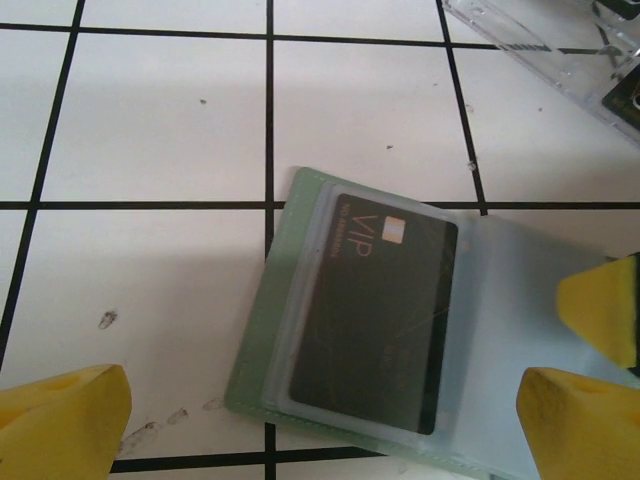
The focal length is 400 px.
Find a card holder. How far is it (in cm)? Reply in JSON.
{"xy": [258, 372], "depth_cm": 15.1}
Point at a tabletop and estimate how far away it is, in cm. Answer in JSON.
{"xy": [150, 120], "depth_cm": 18.6}
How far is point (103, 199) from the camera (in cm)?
17.0
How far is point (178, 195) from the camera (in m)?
0.174
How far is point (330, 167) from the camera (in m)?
0.186
